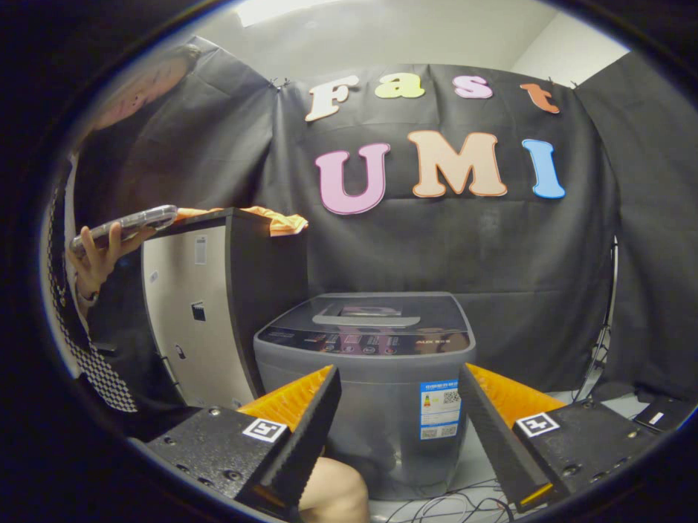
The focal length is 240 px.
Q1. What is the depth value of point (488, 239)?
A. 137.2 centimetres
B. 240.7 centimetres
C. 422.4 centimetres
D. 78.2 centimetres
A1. D

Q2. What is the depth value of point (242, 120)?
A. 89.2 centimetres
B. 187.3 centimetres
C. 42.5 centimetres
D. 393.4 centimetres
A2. A

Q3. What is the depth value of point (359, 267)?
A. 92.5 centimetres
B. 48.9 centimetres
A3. A

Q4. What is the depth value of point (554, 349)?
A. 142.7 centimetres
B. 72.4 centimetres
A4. B

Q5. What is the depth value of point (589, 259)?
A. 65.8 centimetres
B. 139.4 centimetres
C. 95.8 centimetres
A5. A

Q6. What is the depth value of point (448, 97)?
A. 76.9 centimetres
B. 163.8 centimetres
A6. A

